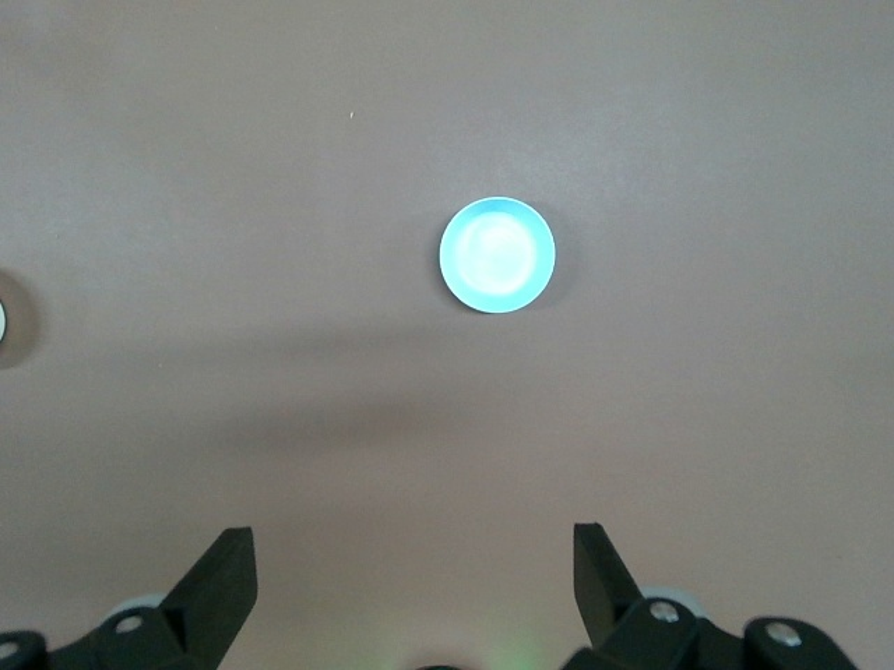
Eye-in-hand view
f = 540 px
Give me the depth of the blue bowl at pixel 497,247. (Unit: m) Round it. About 0.59 metres from the camera.
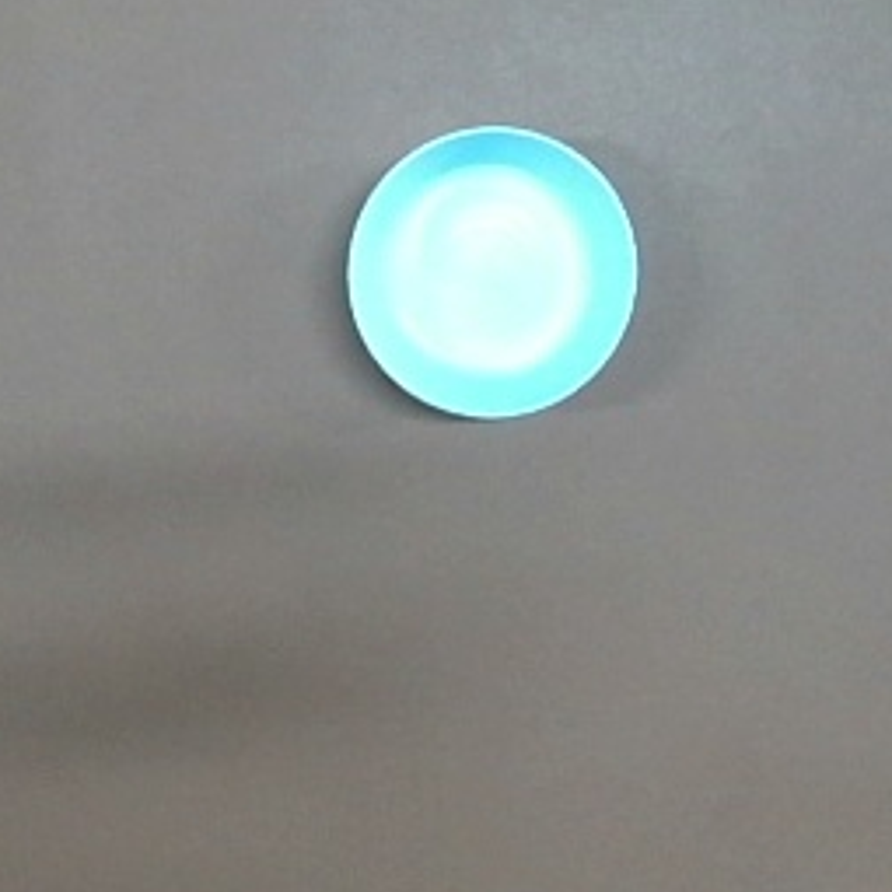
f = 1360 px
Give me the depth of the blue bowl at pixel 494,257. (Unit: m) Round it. About 0.59 metres from the camera.
